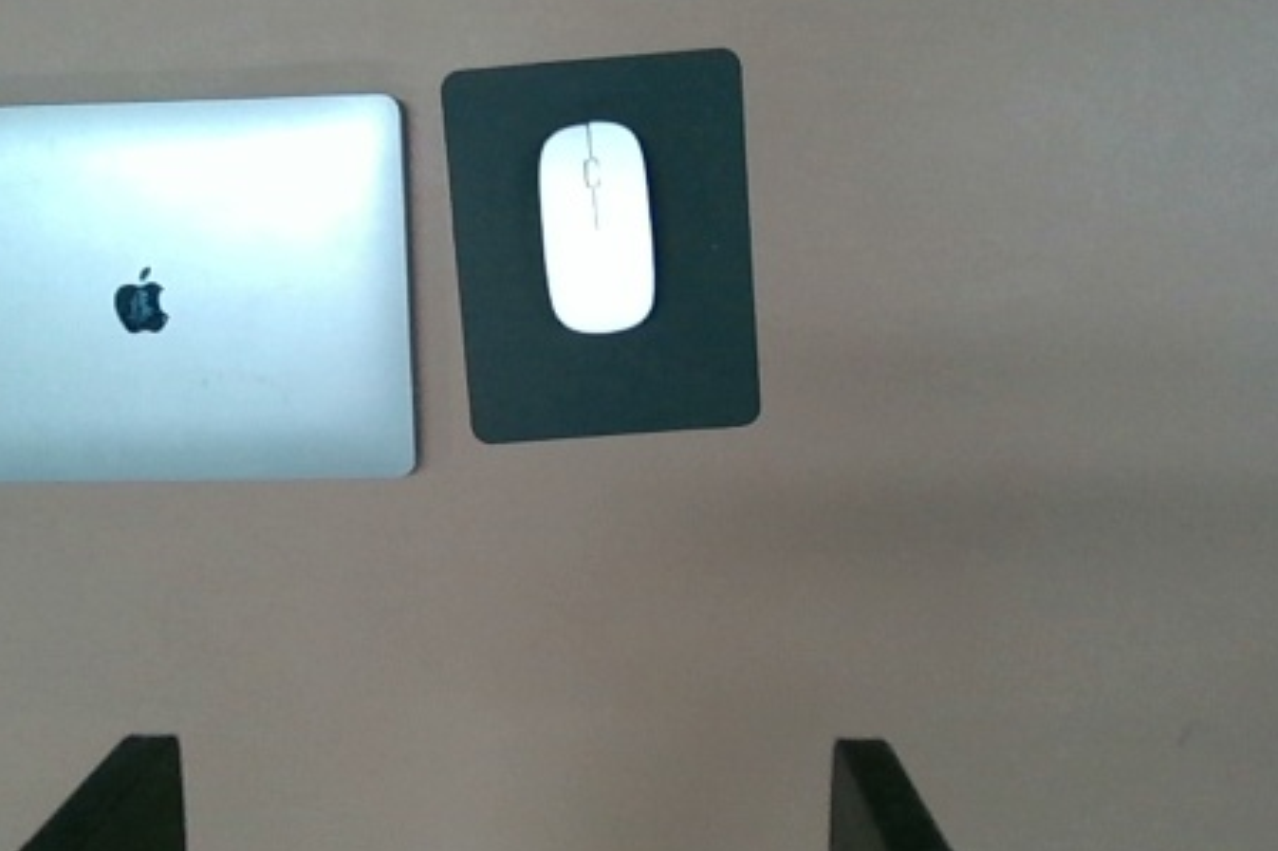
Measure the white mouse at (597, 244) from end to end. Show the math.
True size ≈ 11.2 cm
Opposite edges: (588, 123), (605, 330)
Size in pixels = √((605 − 588)² + (330 − 123)²) = 208 px
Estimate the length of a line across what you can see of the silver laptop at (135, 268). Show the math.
True size ≈ 21.2 cm
Opposite edges: (131, 103), (142, 478)
Size in pixels = √((142 − 131)² + (478 − 103)²) = 375 px
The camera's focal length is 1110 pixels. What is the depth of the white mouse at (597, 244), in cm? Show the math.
Distance = focal length × true size / size in pixels = 1110 × 11.2 / 208 = 59.8 cm
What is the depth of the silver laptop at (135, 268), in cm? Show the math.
Distance = focal length × true size / size in pixels = 1110 × 21.2 / 375 = 62.8 cm
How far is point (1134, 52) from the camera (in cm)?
59.4
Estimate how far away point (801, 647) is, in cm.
64.6
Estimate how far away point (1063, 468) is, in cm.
62.8
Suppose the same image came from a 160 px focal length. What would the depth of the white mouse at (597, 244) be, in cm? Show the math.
Distance = focal length × true size / size in pixels = 160 × 11.2 / 208 = 8.6 cm
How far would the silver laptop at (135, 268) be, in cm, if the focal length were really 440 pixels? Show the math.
Distance = focal length × true size / size in pixels = 440 × 21.2 / 375 = 24.9 cm
